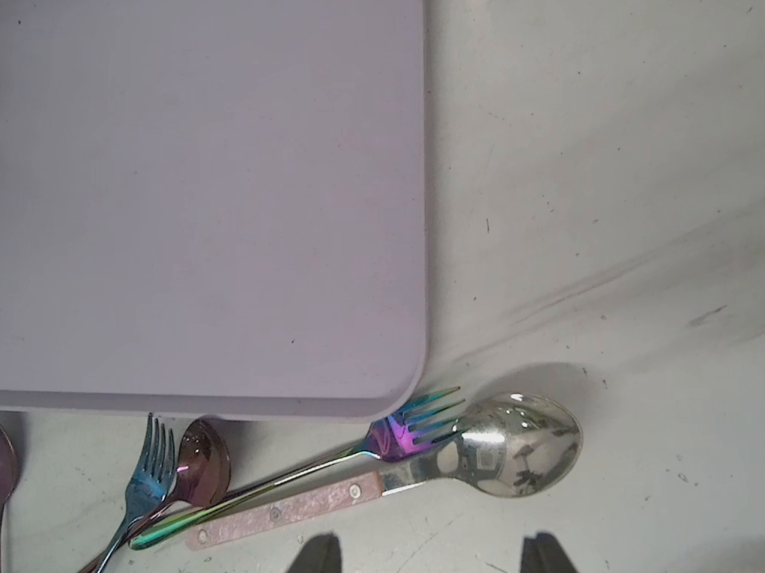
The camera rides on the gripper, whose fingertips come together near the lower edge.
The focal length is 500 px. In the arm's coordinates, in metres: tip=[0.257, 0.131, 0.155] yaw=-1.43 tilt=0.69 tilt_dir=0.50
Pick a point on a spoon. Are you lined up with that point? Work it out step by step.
Spoon: at (517, 451)
Spot straight below the gripper: (516, 461)
Offset right in the picture: about 0.001 m
Offset up in the picture: about 0.004 m
Picture right, in the arm's axes = (cos(yaw), sin(yaw)) = (cos(-1.43), sin(-1.43)) = (0.140, -0.990)
Picture up, in the arm's axes = (-sin(yaw), cos(yaw)) = (0.990, 0.140)
Move = offset right * picture right + offset up * picture up = 0.001 * (0.140, -0.990) + 0.004 * (0.990, 0.140) = (0.004, 0.000) m
New position = tip + move = (0.257, 0.131) + (0.004, 0.000) = (0.261, 0.131) m
Length of the move = sqrt(0.004^2 + 0.000^2) = 0.004 m
Lined up (within 0.02 m)? 0.004 < 0.02, so yes
